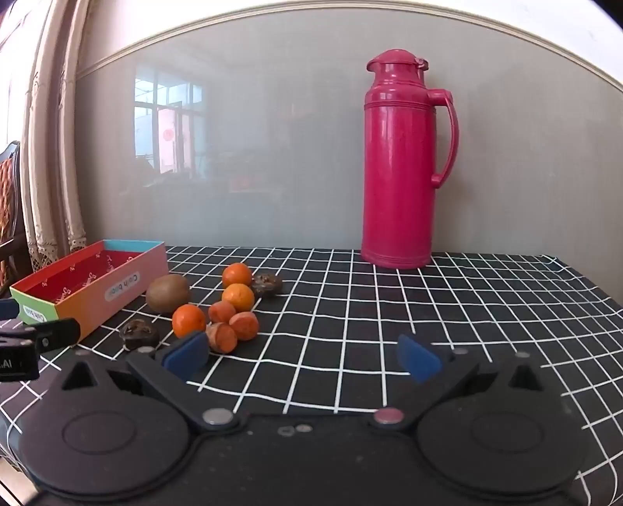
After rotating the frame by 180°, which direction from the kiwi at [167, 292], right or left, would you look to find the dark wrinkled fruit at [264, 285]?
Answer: left
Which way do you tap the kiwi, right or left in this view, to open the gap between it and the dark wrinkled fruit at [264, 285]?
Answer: left
